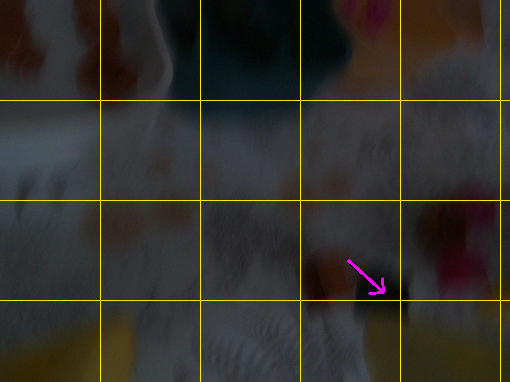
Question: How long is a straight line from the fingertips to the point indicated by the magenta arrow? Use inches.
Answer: 7.0

